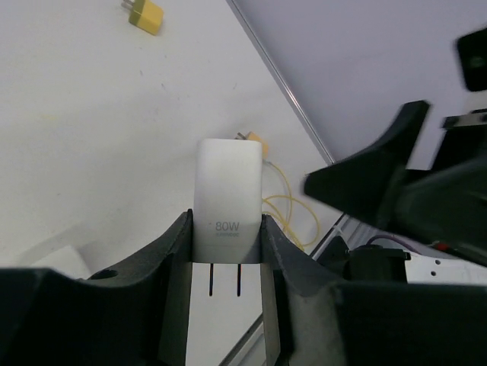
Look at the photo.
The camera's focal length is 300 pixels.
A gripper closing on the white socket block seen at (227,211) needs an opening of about 3.0 cm.
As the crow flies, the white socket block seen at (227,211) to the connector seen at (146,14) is 45.2 cm.
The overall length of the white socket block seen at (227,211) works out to 5.5 cm.
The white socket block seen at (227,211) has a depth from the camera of 13.0 cm.
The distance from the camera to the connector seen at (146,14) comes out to 45.9 cm.
